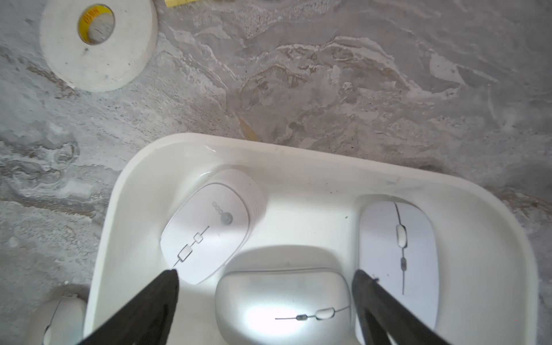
dist the point at (x=425, y=74) to the point at (x=181, y=306)? Report lengths in centimetres.
Answer:
Looks like 29.9 cm.
Tell me the distance from the camera to the point at (x=324, y=271). Report lengths in centimetres.
Answer:
Roughly 16.0 cm.
i need the depth for the point at (x=193, y=44)
Report lengths in centimetres.
Answer:
Looks like 19.7 cm.
